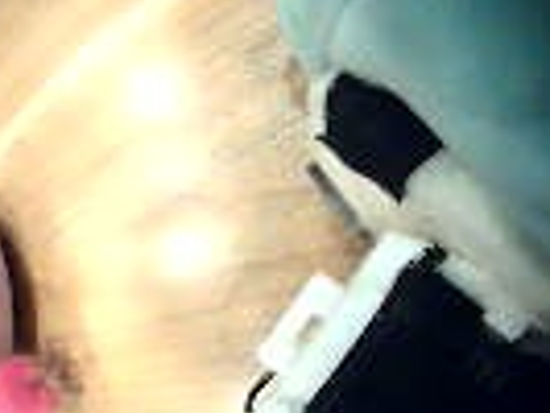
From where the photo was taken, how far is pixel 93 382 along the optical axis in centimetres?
10.8

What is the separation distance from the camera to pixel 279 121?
3.68 inches

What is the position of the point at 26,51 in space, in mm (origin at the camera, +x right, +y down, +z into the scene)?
(-132, -97, 134)

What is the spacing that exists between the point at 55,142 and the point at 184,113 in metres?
0.070

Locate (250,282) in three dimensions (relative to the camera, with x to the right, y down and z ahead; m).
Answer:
(-0.007, 0.023, 0.092)

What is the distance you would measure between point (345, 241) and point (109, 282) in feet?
0.291

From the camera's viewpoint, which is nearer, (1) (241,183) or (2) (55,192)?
(1) (241,183)

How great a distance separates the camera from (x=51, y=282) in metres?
0.117

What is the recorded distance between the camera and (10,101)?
0.136 meters

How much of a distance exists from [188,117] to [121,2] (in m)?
0.072

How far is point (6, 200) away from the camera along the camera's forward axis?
13.2 cm

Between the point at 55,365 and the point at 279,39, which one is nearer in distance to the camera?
the point at 279,39

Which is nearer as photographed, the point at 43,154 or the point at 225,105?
the point at 225,105

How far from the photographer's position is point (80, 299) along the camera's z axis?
112 millimetres

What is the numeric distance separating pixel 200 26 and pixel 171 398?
137mm

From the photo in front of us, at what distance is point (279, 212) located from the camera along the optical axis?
0.092 m

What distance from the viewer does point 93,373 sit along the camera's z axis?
0.108 metres

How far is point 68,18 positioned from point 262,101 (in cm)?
12.0

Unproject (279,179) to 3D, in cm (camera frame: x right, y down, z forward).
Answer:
(0.1, -0.8, 9.2)

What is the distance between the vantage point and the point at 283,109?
3.67 inches

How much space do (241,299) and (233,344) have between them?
0.016 m
